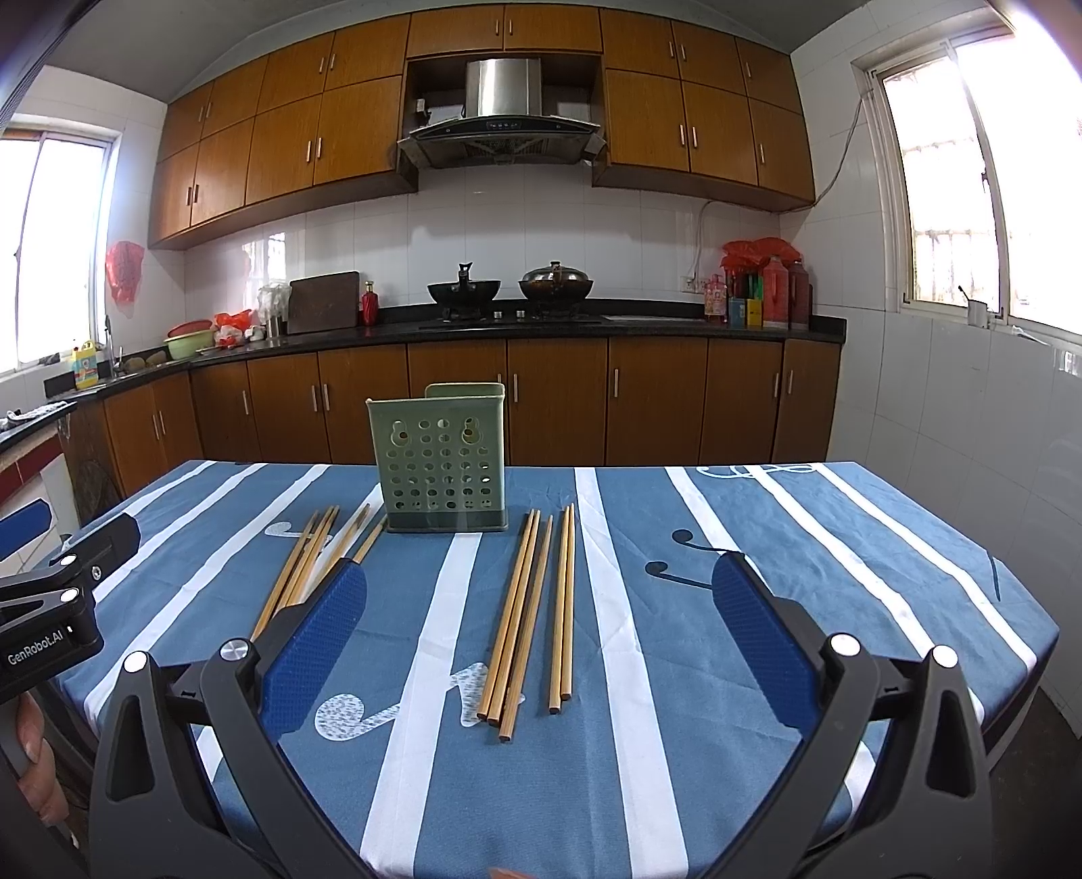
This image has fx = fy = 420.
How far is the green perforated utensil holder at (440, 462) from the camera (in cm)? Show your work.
Real span ≈ 12.8 cm
Opposite edges: (375, 459), (504, 456)
Apparent span = √((504 - 375)² + (459 - 456)²) = 129 px
Depth = focal length × real span / apparent span = 420 × 12.8 / 129 = 41.7 cm
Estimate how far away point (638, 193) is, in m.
1.827
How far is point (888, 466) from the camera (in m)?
1.285
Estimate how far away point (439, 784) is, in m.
0.159
